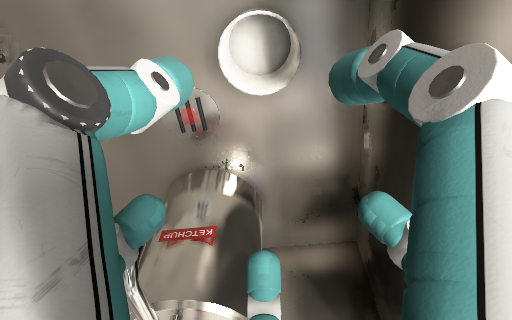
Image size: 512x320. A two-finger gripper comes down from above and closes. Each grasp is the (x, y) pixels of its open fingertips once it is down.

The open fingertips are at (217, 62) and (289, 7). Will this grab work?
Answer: Yes

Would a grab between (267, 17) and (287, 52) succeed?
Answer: No

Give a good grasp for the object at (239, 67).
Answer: [[218, 44], [302, 43]]

